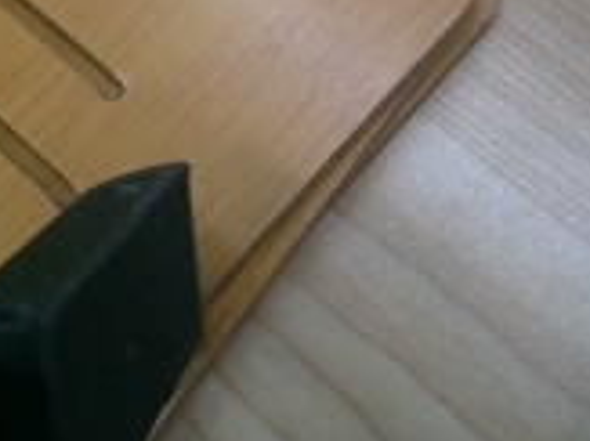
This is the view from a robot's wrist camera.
Operator: From where the camera stands, is the surface at (150, 301) or the surface at (16, 99) closer?
Robot: the surface at (150, 301)
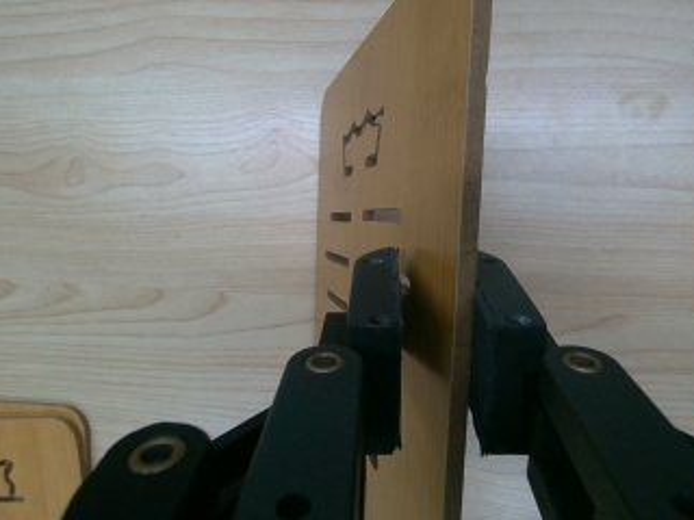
Operator: From where the camera stands, is the surface at (174, 226) or the surface at (523, 282) closer?
Robot: the surface at (523, 282)
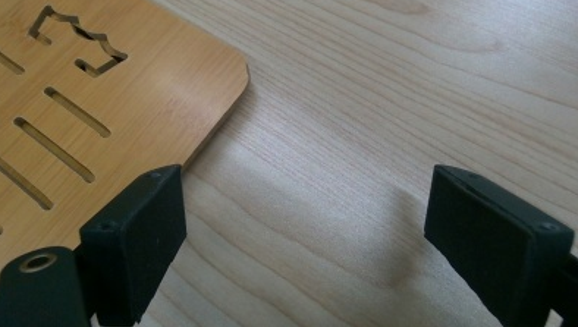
Operator: From where the camera stands, is the surface at (301, 178) or the surface at (376, 18) closer?
Robot: the surface at (301, 178)
